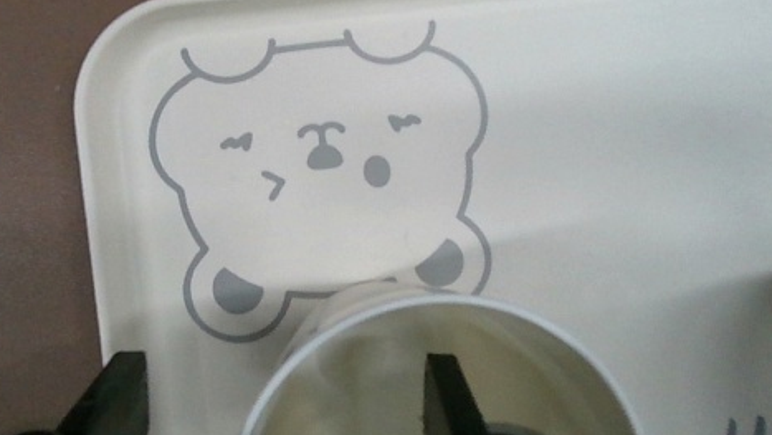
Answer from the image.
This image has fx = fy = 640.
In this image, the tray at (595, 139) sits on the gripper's right.
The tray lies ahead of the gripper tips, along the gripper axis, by 4.2 cm.
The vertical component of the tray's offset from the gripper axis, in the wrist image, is 6.5 cm up.
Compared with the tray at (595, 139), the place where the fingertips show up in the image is lower.
